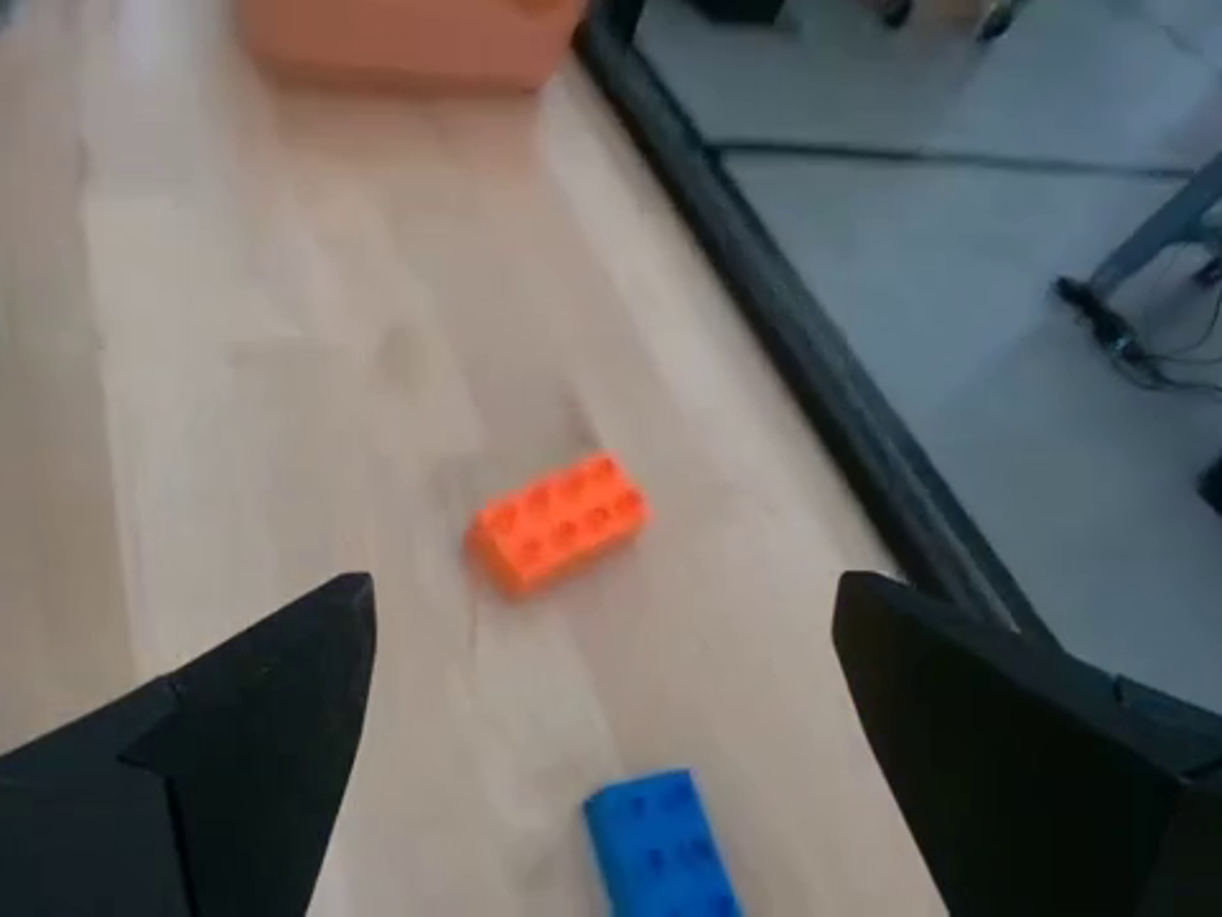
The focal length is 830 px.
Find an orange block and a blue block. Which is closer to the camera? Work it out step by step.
Orange block: pixel (576, 513), depth ≈ 29.7 cm
Blue block: pixel (665, 877), depth ≈ 23.2 cm
Compare the depths: 23.2 < 29.7
Answer: blue block
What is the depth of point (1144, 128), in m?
3.121
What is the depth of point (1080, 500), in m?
1.756
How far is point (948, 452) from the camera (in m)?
1.726
